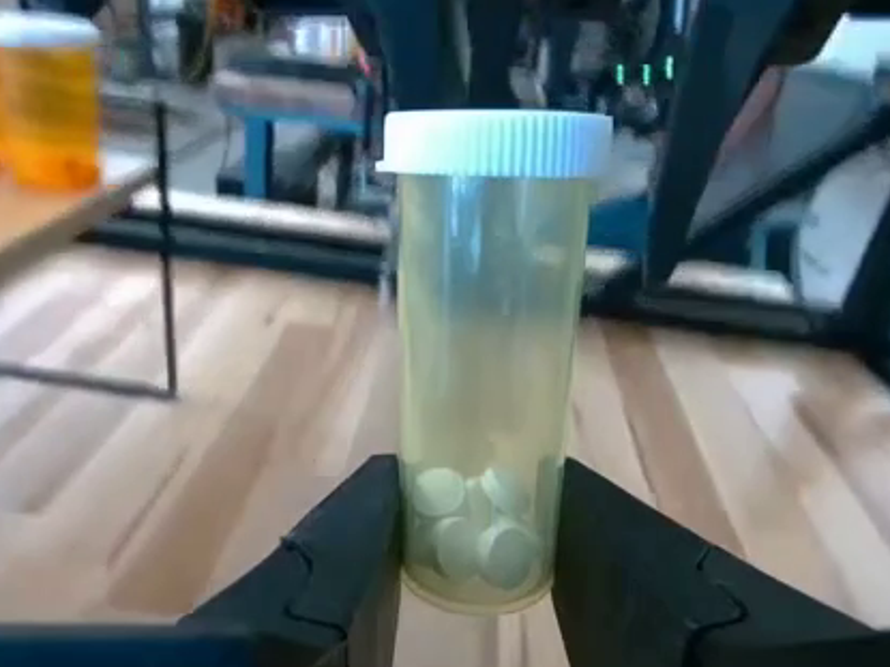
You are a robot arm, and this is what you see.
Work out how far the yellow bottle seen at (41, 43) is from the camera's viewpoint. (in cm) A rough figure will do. 28 cm
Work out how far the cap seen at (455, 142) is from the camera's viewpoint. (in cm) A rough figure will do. 8 cm
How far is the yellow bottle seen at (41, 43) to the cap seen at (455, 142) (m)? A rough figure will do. 0.27 m
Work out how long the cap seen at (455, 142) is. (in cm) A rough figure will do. 3 cm
